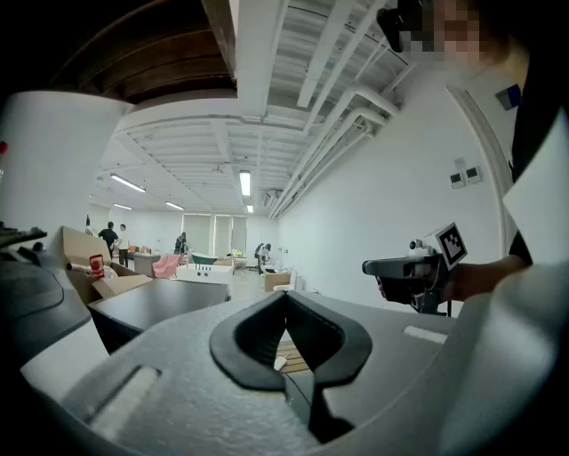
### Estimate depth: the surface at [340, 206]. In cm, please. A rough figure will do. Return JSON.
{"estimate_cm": 180}

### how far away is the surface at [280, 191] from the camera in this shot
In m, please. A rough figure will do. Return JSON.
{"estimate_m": 3.95}

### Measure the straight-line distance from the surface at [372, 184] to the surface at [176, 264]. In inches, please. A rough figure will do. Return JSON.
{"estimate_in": 200}

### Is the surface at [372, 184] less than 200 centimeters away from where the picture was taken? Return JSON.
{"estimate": true}

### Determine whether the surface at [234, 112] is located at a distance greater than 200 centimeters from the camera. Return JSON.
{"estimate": false}

